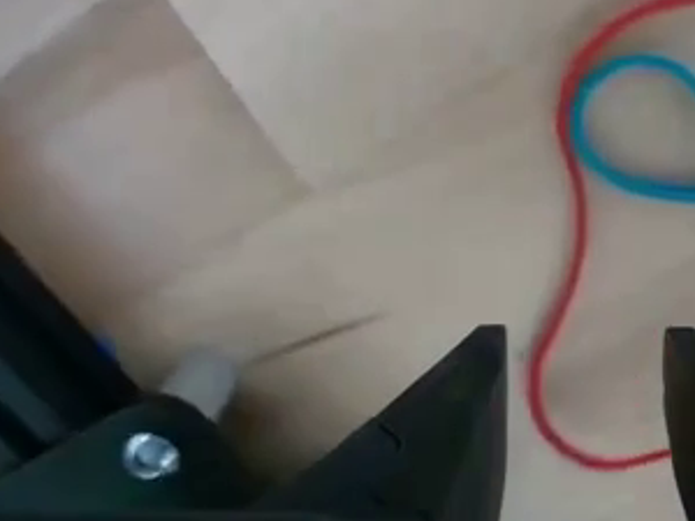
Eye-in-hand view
Q: Is point (x=325, y=35) located more distant from the camera compared to point (x=86, y=404)? (yes/no)
A: no
Q: What depth does the camera see point (x=536, y=378) at in cm?
A: Looking through the camera, point (x=536, y=378) is about 14.9 centimetres away.
Q: What's the length of the vector from point (x=167, y=191) to point (x=647, y=362) in cm?
A: The estimated distance from point (x=647, y=362) to point (x=167, y=191) is 9.9 centimetres.
Q: Depth estimate for point (x=61, y=485), please. Give it in cm.
A: Point (x=61, y=485) is at a depth of 15.1 centimetres.
Q: How far back from the lens is point (x=167, y=191) in cm?
A: The camera sees point (x=167, y=191) at a depth of 15.0 centimetres.
